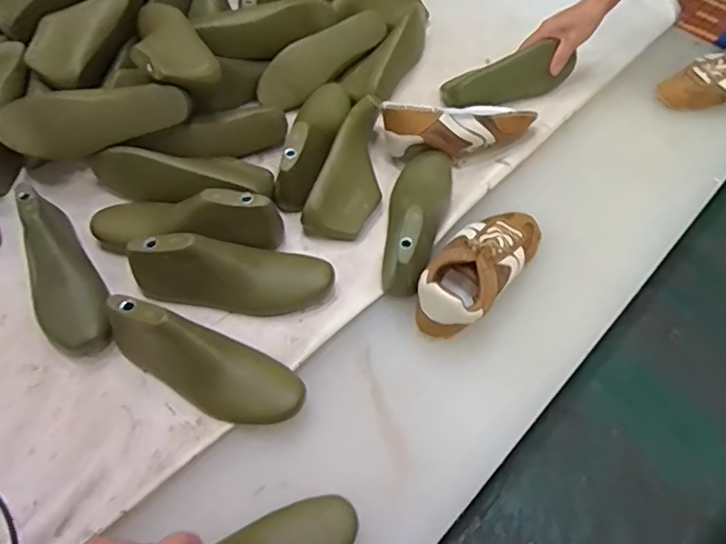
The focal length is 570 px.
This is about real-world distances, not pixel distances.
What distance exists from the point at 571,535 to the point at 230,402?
15.24 inches

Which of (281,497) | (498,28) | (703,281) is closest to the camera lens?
(281,497)

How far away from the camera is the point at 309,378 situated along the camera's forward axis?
0.647 metres

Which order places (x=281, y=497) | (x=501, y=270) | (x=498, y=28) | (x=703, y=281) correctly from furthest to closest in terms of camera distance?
1. (x=498, y=28)
2. (x=703, y=281)
3. (x=501, y=270)
4. (x=281, y=497)

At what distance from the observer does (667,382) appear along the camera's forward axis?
69.1 cm

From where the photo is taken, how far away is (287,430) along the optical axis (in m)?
0.619

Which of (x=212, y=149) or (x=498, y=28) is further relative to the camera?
(x=498, y=28)

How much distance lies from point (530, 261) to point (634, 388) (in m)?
0.203

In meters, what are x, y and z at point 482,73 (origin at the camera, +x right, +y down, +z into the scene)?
(0.188, -0.312, 0.885)

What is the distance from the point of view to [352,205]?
0.754 m

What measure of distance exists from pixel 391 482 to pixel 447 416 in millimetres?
96

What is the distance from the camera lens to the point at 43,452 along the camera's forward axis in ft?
1.973

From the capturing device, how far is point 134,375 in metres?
0.656

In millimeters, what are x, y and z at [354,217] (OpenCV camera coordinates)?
(-10, -71, 753)

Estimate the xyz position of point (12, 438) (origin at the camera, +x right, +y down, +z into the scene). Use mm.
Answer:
(-361, 173, 620)

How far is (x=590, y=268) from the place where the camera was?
73.4cm

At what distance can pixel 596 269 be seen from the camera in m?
0.734

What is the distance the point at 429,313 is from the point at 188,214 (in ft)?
1.009

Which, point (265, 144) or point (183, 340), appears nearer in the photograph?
point (183, 340)

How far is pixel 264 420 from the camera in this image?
23.51 inches

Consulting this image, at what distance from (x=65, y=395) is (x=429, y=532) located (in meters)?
0.413

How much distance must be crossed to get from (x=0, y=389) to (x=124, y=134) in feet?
1.082

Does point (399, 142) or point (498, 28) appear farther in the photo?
point (498, 28)
